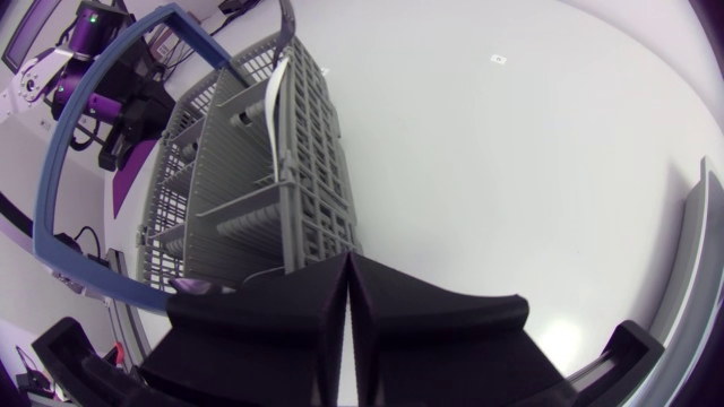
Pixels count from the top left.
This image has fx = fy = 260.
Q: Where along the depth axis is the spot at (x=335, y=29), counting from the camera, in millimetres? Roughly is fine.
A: Approximately 380 mm.
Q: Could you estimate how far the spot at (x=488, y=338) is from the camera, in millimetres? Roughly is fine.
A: Depth: 38 mm.
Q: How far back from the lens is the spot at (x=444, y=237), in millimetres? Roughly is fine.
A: 191 mm.
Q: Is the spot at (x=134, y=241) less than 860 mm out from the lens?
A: Yes.
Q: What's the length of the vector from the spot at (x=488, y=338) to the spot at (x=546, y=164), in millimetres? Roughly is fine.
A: The distance is about 209 mm.
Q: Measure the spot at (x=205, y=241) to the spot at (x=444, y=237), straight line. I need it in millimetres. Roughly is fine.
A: It's about 174 mm.
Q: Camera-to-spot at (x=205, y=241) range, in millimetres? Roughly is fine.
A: Roughly 146 mm from the viewpoint.
